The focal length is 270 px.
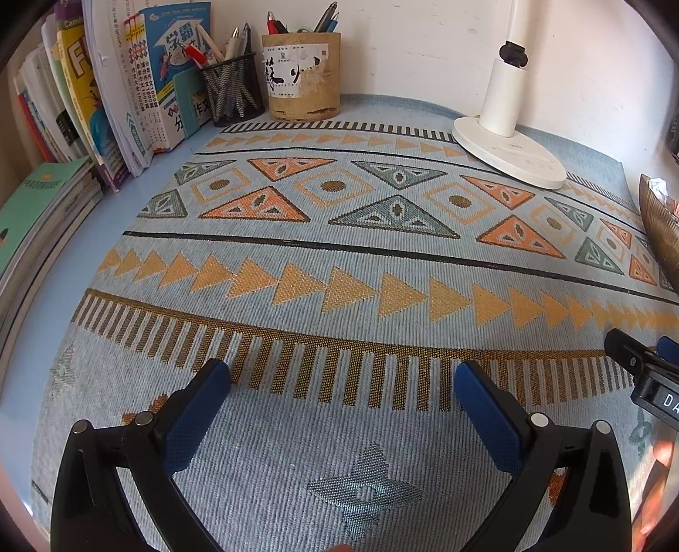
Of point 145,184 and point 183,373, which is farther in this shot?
point 145,184

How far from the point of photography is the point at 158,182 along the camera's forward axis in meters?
0.225

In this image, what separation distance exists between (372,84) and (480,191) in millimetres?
244

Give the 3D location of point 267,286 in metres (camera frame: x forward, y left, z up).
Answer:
(0.142, 0.039, -0.005)

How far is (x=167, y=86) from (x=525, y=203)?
1.383 feet

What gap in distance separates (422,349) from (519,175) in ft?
0.716

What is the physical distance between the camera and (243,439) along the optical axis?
0.304 feet

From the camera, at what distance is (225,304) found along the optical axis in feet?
0.441

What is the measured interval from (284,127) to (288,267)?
22.3cm

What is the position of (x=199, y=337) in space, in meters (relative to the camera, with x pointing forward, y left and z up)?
(0.122, 0.072, -0.031)

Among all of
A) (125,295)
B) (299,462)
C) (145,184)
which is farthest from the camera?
(145,184)

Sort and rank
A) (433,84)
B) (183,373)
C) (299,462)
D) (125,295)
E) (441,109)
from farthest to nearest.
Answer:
(441,109), (433,84), (125,295), (183,373), (299,462)

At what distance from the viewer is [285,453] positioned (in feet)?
0.295

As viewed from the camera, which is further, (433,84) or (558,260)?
(433,84)

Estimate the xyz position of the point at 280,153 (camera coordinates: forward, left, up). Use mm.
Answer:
(239, 58, 120)

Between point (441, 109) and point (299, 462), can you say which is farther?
point (441, 109)

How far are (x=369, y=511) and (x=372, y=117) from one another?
377 millimetres

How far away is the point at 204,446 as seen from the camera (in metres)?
0.089

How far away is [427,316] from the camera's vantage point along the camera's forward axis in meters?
0.130

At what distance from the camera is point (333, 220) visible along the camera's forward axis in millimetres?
174

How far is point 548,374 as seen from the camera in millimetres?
105

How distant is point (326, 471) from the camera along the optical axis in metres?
0.086

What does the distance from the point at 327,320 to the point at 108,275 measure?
173mm
